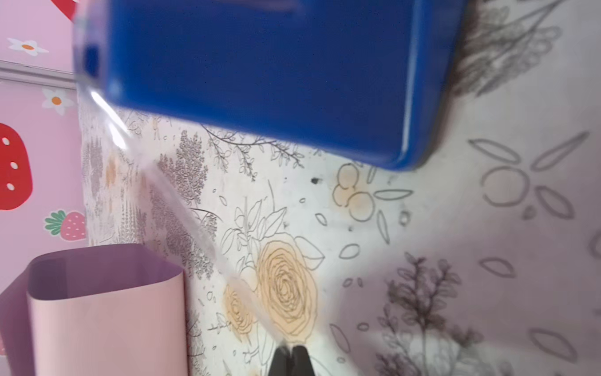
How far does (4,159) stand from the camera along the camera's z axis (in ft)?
2.081

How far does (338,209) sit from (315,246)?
0.017m

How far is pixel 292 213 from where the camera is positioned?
0.379ft

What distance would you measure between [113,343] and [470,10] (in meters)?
0.210

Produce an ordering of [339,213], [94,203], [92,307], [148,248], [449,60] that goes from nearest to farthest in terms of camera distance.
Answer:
[449,60] → [339,213] → [92,307] → [148,248] → [94,203]

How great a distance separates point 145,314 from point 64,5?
563 millimetres

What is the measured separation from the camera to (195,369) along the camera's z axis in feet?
0.645

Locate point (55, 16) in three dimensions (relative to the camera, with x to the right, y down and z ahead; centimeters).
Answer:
(-42.8, -28.0, 51.5)

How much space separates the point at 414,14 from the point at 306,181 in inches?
2.49

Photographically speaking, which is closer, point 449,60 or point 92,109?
point 449,60

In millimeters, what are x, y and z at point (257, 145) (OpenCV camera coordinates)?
(-19, -18, 132)

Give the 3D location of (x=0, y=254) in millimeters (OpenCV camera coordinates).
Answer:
(-638, 131, 615)

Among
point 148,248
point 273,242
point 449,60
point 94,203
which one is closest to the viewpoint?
point 449,60

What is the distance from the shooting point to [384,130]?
2.40 inches

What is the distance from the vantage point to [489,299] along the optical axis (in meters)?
0.066

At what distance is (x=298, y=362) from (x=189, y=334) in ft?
0.492

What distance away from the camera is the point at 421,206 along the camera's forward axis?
0.251 feet

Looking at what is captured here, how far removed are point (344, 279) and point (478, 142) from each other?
54 millimetres

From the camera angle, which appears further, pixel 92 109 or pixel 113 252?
pixel 92 109

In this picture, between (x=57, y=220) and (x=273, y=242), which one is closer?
(x=273, y=242)

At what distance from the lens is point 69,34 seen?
1.860ft

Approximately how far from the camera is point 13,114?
65.1 cm

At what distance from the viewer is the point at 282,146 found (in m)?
0.118
